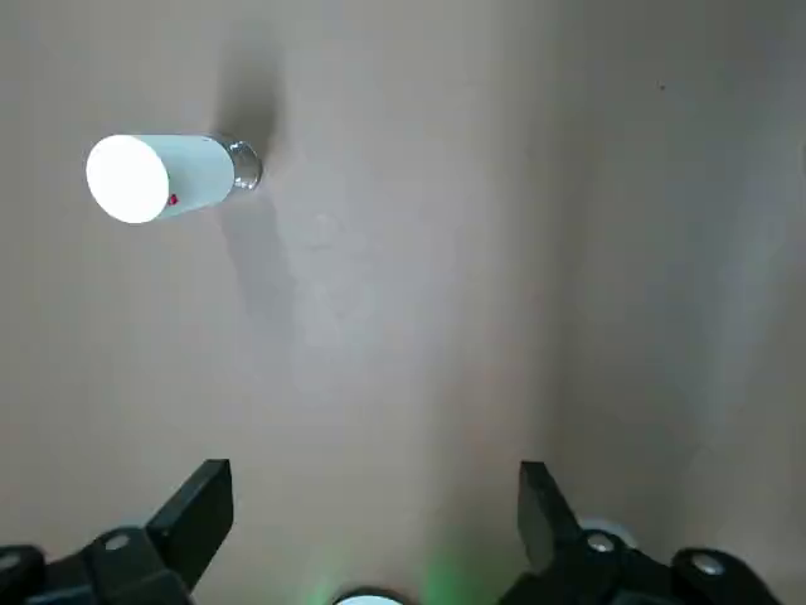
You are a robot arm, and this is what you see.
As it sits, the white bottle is 18 centimetres tall.
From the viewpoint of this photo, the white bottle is 33 centimetres away.
